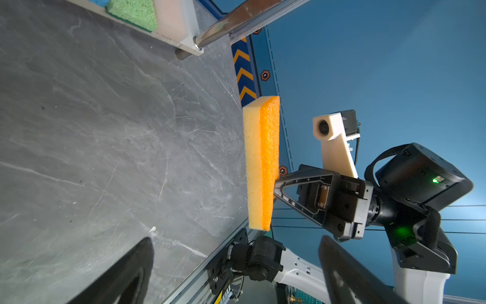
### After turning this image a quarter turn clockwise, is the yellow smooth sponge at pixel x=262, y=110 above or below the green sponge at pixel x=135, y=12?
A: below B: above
A

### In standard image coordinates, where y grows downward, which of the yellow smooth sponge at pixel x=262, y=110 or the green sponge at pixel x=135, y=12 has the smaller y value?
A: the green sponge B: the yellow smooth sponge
A

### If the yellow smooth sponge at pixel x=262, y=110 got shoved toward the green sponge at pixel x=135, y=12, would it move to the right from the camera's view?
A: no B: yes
A

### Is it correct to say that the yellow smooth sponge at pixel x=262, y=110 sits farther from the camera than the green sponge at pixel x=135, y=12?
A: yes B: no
B

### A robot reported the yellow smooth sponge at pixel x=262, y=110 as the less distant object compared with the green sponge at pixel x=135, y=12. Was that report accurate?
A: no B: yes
B

